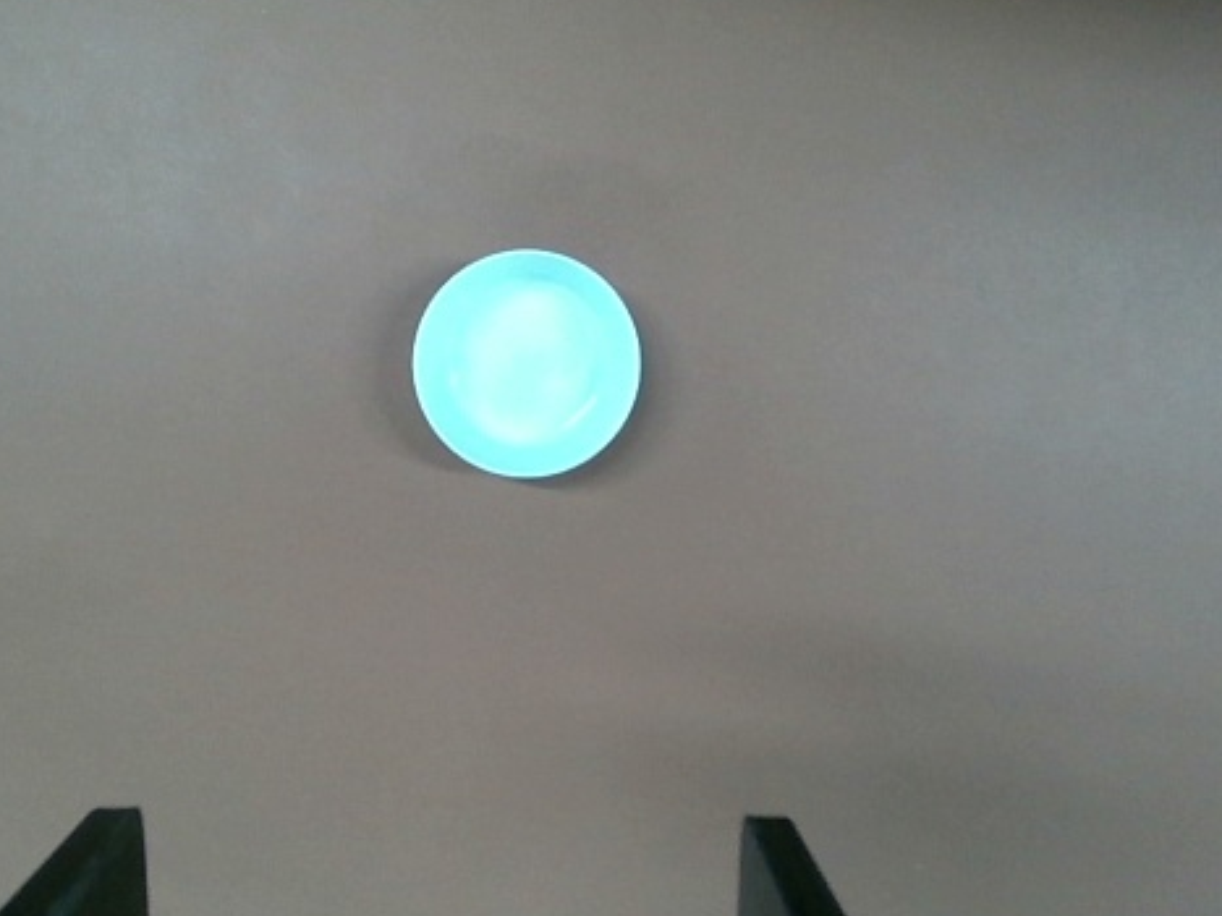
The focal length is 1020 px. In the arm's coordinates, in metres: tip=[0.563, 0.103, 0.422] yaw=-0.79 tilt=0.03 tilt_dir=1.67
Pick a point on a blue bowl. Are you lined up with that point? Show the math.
Blue bowl: pixel (529, 359)
Going straight down, the gripper lands at: (513, 501)
Gap right in the image ≈ 0.011 m
Gap up in the image ≈ 0.081 m
Image right, in the arm's axes = (cos(yaw), sin(yaw)) = (cos(-0.79), sin(-0.79)) = (0.704, -0.710)
Image up, in the arm's axes = (-sin(yaw), cos(yaw)) = (0.710, 0.704)
Move = gap right × image right + gap up × image up = 0.011 × (0.704, -0.710) + 0.081 × (0.710, 0.704) = (0.065, 0.049) m
Target = tip + move = (0.563, 0.103) + (0.065, 0.049) = (0.628, 0.152) m
Distance to move = √(0.065² + 0.049²) = 0.081 m
Lined up (within 0.02 m)? 0.081 ≥ 0.02, so no
